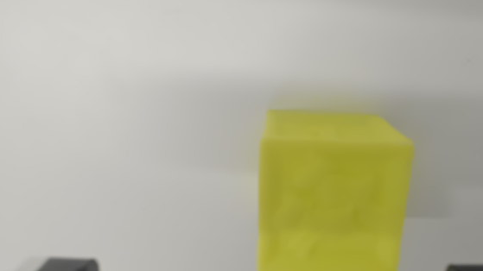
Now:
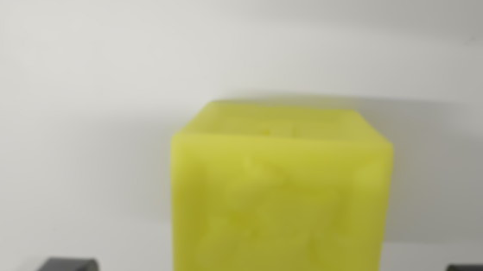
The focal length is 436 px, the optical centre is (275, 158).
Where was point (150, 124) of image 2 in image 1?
[224, 129]
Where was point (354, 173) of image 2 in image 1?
[383, 164]
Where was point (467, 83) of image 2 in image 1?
[464, 94]
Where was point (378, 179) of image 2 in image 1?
[399, 167]
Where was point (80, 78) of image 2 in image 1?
[173, 95]
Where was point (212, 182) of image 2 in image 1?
[285, 171]
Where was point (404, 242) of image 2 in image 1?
[417, 217]
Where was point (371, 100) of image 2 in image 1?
[391, 108]
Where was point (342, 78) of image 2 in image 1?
[369, 92]
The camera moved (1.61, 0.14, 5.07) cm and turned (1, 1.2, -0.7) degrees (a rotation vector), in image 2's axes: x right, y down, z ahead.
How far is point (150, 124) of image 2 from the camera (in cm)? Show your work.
Match in image 1: (224, 129)
Lens distortion: small
Without the rotation = (224, 129) rotated by (-1, -1.2, 0.7) degrees = (215, 136)
Parallax in x = 215 − 150 = 65 px
Pixels from centre = 215 − 275 = -60 px
Depth = (focal length × move right − pixels from centre × move ahead) / parallax = (436 × 1.61 − (-60) × 5.07) / 65 = (701.96 − (-304.2)) / 65 = 1006.16 / 65 = 15.5 cm
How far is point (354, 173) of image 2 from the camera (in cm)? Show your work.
Match in image 1: (383, 164)
Lens distortion: small
Without the rotation = (383, 164) rotated by (-1, -1.2, 0.7) degrees = (373, 173)
Parallax in x = 373 − 354 = 19 px
Pixels from centre = 373 − 275 = 98 px
Depth = (focal length × move right − pixels from centre × move ahead) / parallax = (436 × 1.61 − 98 × 5.07) / 19 = (701.96 − 496.86) / 19 = 205.1 / 19 = 10.8 cm
